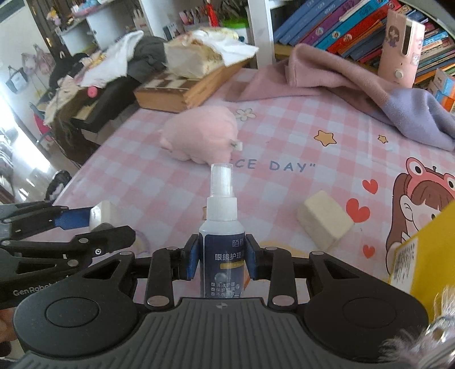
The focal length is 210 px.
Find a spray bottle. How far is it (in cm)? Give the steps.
Location: (222, 244)
Opposite edges: (198, 231), (243, 229)
Apparent size = sqrt((243 - 198)**2 + (231 - 229)**2) = 45 px
Real size ~ 2.8 cm
Distance = focal length * real size / apparent size = 210 * 2.8 / 45 = 13.1 cm
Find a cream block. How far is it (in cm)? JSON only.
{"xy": [324, 221], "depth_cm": 17.9}
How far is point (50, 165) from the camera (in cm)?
175.2
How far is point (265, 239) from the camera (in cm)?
22.0
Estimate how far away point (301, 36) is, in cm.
38.0
